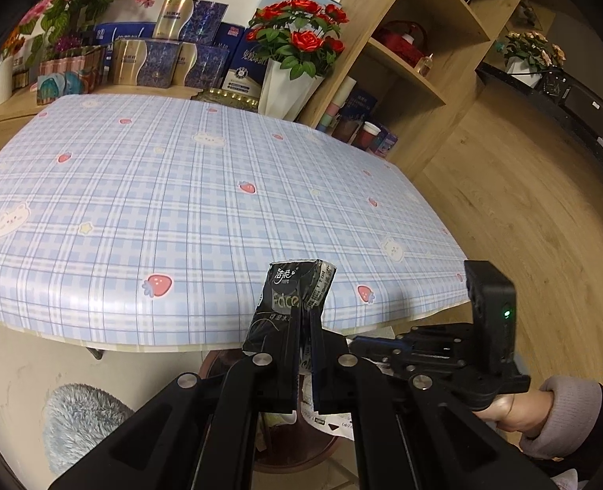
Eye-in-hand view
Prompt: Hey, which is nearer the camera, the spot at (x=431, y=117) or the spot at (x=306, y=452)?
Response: The spot at (x=306, y=452).

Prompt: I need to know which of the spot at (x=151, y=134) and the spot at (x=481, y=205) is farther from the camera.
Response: The spot at (x=481, y=205).

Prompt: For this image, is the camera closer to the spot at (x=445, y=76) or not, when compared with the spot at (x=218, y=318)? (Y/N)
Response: N.

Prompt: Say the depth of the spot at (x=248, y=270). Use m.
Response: 0.260m.

